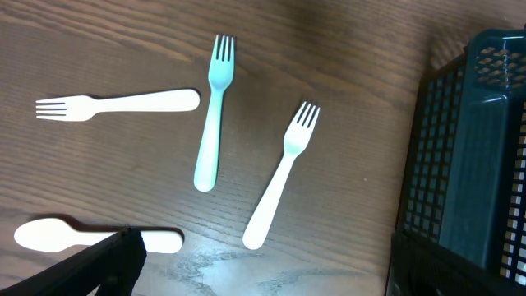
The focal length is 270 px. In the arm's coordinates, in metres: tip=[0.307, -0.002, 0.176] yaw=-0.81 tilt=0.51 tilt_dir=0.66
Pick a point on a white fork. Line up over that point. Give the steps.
White fork: at (282, 178)
Where the gripper would land: (254, 189)
Offset right in the image ~ 0.029 m
Offset up in the image ~ 0.013 m
Image right, in the arm's axes = (cos(yaw), sin(yaw)) = (cos(-0.81), sin(-0.81)) = (0.689, -0.724)
Image up, in the arm's axes = (-sin(yaw), cos(yaw)) = (0.724, 0.689)
Move = offset right * image right + offset up * image up = 0.029 * (0.689, -0.724) + 0.013 * (0.724, 0.689) = (0.029, -0.012) m
Goal = tip + move = (0.307, -0.002) + (0.029, -0.012) = (0.336, -0.014) m
Distance to move = sqrt(0.029**2 + (-0.012)**2) = 0.031 m
Lined up to begin with (within 0.02 m)? 0.031 >= 0.02, so no
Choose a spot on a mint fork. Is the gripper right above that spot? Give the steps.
Mint fork: at (213, 115)
Where the gripper would land: (254, 189)
Offset right in the image ~ -0.044 m
Offset up in the image ~ 0.077 m
Image right, in the arm's axes = (cos(yaw), sin(yaw)) = (cos(-0.81), sin(-0.81)) = (0.689, -0.724)
Image up, in the arm's axes = (-sin(yaw), cos(yaw)) = (0.724, 0.689)
Move = offset right * image right + offset up * image up = -0.044 * (0.689, -0.724) + 0.077 * (0.724, 0.689) = (0.025, 0.085) m
Goal = tip + move = (0.307, -0.002) + (0.025, 0.085) = (0.332, 0.083) m
Distance to move = sqrt(0.025**2 + 0.085**2) = 0.089 m
Lined up (within 0.02 m)? 0.089 >= 0.02, so no
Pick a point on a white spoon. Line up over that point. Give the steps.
White spoon: at (57, 234)
Where the gripper would land: (254, 189)
Offset right in the image ~ -0.198 m
Offset up in the image ~ -0.046 m
Image right, in the arm's axes = (cos(yaw), sin(yaw)) = (cos(-0.81), sin(-0.81)) = (0.689, -0.724)
Image up, in the arm's axes = (-sin(yaw), cos(yaw)) = (0.724, 0.689)
Move = offset right * image right + offset up * image up = -0.198 * (0.689, -0.724) + (-0.046) * (0.724, 0.689) = (-0.170, 0.112) m
Goal = tip + move = (0.307, -0.002) + (-0.170, 0.112) = (0.137, 0.110) m
Distance to move = sqrt((-0.170)**2 + 0.112**2) = 0.204 m
Lined up to begin with (within 0.02 m)? 0.204 >= 0.02, so no
